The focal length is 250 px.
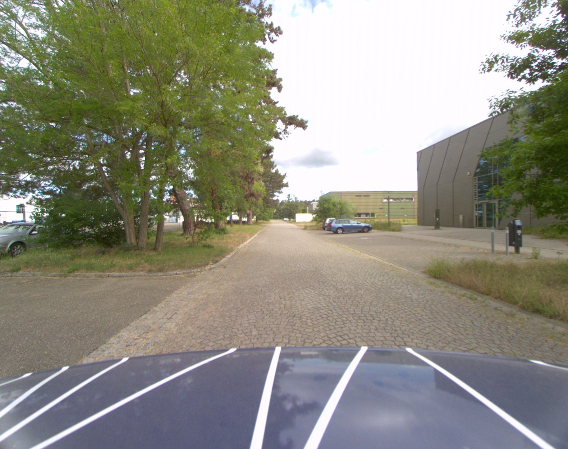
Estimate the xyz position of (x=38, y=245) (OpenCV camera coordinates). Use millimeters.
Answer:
(-8890, 744, 9009)

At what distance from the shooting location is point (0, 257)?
30.8ft

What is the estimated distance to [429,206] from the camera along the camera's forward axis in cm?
3215

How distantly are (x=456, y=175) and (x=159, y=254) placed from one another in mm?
29735

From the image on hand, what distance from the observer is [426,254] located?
11733mm

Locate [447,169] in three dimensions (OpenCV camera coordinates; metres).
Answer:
(18.14, -6.08, 28.69)

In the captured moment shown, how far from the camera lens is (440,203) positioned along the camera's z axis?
30.0 meters

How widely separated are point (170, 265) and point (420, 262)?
29.4ft

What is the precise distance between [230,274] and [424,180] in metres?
33.0

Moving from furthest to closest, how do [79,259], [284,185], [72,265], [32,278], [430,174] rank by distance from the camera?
[284,185]
[430,174]
[79,259]
[72,265]
[32,278]

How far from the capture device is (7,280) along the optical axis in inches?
269

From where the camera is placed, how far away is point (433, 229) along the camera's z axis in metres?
26.0

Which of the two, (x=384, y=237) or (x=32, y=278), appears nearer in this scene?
(x=32, y=278)

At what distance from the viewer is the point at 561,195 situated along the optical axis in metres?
4.65

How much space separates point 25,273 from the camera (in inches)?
287

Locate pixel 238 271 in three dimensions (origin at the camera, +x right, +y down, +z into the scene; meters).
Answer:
(-1.51, 1.54, 8.37)

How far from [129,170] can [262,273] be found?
540 cm

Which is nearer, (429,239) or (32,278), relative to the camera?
(32,278)

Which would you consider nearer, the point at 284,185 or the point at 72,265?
the point at 72,265

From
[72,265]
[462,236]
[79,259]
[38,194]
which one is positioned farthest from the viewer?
[462,236]

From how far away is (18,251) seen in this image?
9981 millimetres

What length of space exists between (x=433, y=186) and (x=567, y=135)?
29.6m

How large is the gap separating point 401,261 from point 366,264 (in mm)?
1683
